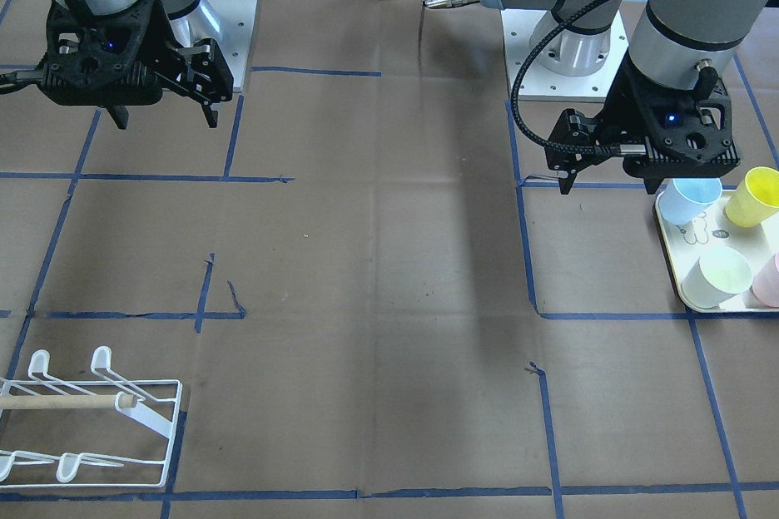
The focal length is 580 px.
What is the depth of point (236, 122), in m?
1.026
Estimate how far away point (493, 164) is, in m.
0.995
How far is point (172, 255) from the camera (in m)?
0.886
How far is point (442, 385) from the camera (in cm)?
80.3
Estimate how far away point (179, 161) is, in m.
0.977
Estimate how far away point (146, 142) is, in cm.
98.8
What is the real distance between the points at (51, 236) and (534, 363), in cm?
75.9
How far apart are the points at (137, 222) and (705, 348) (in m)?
0.884
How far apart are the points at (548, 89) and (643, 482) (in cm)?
67.7
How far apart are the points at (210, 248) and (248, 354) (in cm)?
18.7
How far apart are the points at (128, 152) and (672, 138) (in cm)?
87.7
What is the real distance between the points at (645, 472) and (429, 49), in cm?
80.8
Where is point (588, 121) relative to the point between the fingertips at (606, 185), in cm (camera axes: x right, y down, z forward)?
-4.4, -5.1, -8.8
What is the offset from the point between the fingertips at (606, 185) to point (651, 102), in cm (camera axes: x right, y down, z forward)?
-1.8, -5.2, -16.5
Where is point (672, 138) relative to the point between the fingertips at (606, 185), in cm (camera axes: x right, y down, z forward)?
-0.8, -2.2, -18.1
